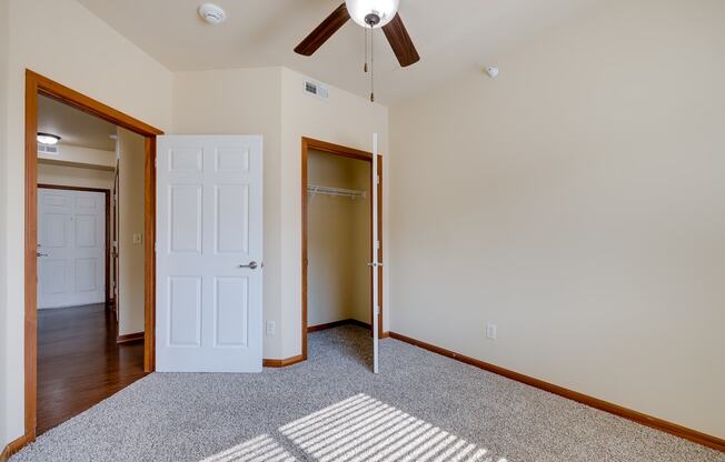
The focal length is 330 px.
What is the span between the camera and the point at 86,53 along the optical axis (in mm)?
2156

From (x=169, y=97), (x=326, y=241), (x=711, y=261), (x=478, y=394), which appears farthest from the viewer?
(x=326, y=241)

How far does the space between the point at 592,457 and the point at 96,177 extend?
23.2ft

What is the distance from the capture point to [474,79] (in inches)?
115

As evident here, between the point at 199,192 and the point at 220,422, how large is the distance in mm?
1748

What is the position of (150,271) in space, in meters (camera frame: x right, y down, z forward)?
(-1.81, 0.35, 2.83)

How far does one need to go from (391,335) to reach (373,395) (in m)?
1.37

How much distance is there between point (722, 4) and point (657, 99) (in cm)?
49

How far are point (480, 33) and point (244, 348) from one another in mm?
3063

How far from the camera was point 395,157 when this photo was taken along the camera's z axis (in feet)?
12.2

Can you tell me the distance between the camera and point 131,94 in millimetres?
2529

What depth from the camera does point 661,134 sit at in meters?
1.96

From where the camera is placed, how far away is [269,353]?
2.92 m

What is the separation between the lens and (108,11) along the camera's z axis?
7.10 feet

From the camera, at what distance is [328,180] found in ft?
13.8

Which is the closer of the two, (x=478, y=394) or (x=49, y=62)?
(x=49, y=62)

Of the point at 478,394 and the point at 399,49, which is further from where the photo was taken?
the point at 478,394

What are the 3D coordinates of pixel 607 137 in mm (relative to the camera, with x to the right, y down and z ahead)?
(1599, -613, 2164)

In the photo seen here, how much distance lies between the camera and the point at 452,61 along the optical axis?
9.04 ft

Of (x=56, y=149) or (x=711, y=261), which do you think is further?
(x=56, y=149)

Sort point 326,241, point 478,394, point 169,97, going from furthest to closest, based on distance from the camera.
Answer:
1. point 326,241
2. point 169,97
3. point 478,394

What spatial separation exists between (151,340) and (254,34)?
8.52ft

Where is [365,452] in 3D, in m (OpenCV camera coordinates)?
(0.01, 1.19, 1.78)
